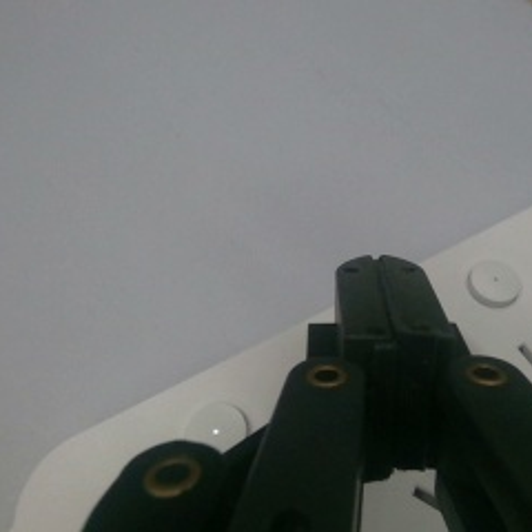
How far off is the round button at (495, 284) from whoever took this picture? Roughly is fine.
13 cm
